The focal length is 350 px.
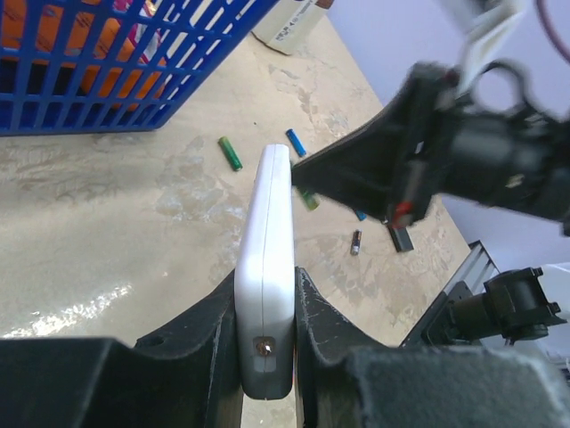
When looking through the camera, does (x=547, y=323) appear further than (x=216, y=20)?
Yes

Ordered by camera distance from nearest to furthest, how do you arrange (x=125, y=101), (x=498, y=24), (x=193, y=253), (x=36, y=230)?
(x=498, y=24)
(x=36, y=230)
(x=125, y=101)
(x=193, y=253)

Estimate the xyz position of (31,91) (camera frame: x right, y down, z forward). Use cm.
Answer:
(-18.0, -8.7, 23.8)

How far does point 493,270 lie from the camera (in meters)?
0.756

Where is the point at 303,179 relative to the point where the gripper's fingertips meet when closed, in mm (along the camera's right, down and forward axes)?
(18, -52, 114)

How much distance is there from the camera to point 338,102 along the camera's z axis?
0.654m

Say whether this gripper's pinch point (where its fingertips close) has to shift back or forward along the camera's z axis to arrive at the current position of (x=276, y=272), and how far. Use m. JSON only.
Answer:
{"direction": "back", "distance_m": 0.055}

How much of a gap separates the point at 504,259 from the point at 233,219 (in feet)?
2.150

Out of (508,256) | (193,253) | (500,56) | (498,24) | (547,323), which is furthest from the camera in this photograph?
(508,256)

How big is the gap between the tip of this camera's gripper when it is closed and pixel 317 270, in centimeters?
27.7

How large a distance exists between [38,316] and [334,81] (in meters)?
0.619

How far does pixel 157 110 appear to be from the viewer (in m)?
0.314

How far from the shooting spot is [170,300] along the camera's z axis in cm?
29.2

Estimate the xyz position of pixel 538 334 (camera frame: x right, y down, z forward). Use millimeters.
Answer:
(320, 152, 443)

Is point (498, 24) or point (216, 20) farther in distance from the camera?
point (216, 20)

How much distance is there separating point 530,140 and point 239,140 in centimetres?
31.4

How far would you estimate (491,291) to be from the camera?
48.8 centimetres

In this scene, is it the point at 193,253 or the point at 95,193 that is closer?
the point at 95,193

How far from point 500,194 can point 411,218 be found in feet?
0.177

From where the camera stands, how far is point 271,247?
10.2 centimetres

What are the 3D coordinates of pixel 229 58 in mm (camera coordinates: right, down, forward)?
(-89, -228, 499)

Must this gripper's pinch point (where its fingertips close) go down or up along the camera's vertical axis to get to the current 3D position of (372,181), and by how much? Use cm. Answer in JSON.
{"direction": "up", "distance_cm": 4.9}

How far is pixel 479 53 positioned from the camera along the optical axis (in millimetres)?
186

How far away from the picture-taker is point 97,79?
0.802ft

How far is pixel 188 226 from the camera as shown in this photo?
1.098 feet

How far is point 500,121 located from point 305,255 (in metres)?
0.259

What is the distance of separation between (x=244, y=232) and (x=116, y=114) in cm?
24.5
